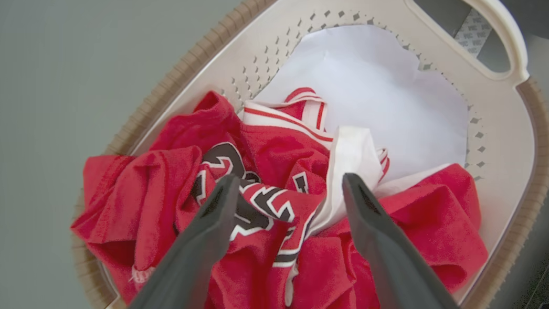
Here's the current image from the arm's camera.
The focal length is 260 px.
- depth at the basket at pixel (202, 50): 16.2 cm
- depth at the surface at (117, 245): 13.8 cm
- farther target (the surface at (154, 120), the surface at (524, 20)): the surface at (524, 20)
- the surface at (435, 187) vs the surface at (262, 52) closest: the surface at (435, 187)
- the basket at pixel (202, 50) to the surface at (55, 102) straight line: 25.4 cm
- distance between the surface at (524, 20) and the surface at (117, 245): 48.0 cm
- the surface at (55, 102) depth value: 30.2 cm
